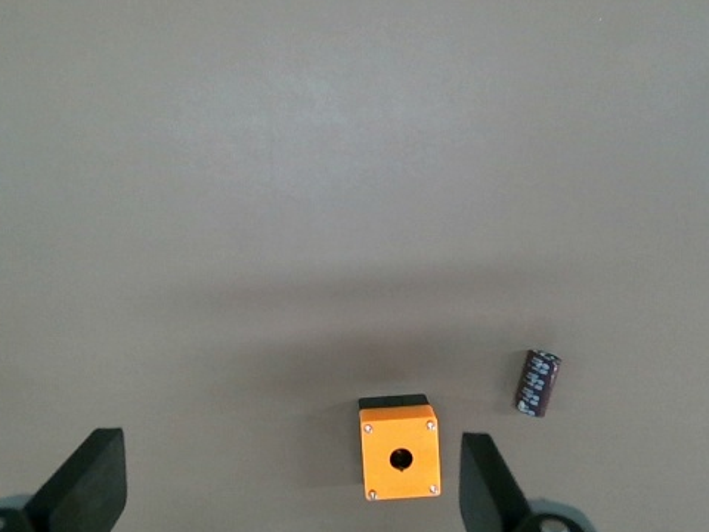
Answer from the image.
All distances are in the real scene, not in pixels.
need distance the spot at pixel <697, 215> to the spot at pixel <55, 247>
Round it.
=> approx. 66cm
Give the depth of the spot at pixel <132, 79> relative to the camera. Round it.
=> approx. 55cm
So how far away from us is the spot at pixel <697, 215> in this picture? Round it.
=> approx. 59cm
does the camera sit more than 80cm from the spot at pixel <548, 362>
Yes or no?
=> no
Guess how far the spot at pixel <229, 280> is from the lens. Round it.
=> approx. 58cm
